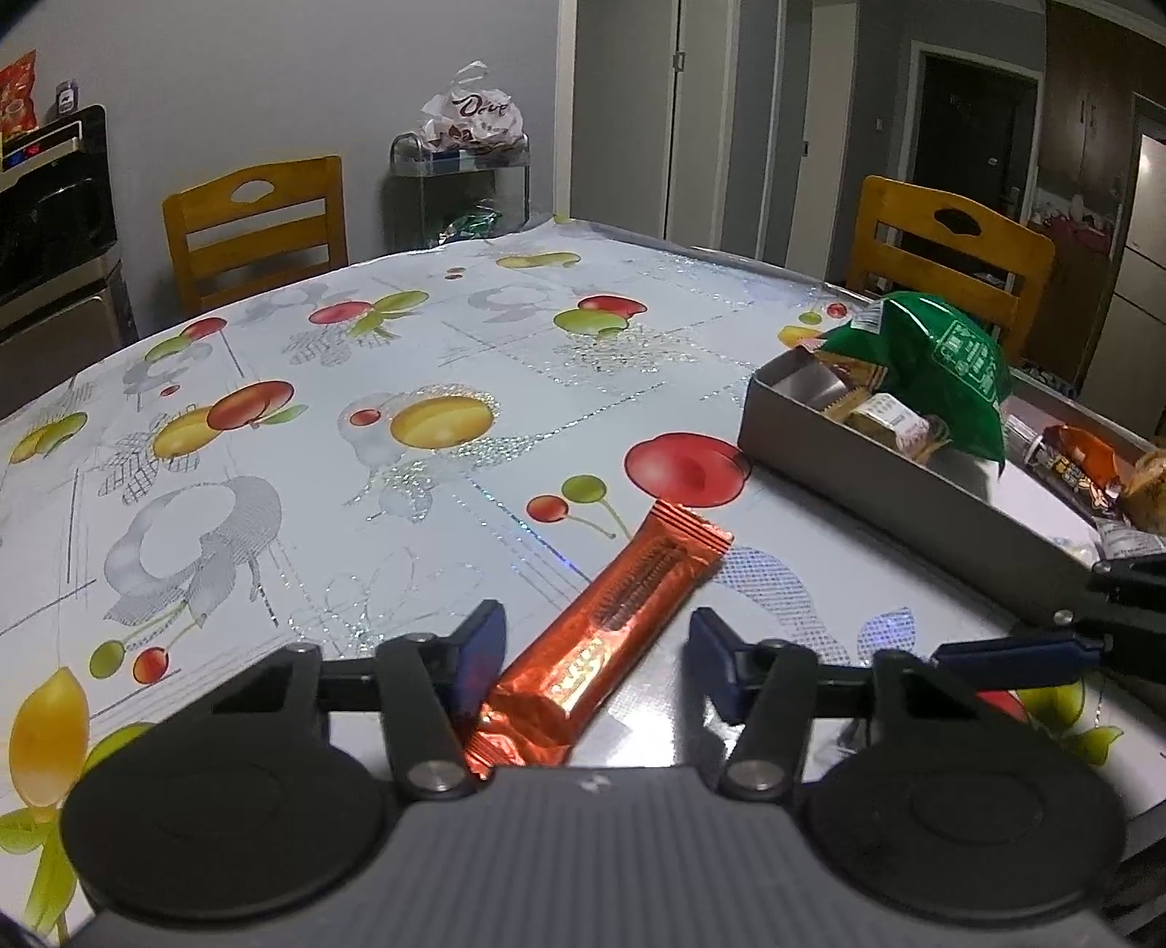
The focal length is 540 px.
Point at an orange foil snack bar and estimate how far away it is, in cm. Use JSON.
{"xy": [620, 620], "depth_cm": 16.0}
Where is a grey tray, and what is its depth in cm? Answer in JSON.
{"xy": [875, 467], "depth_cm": 20.0}
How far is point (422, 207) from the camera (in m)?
1.141
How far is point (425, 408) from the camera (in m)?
0.282
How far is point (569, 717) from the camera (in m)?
0.136
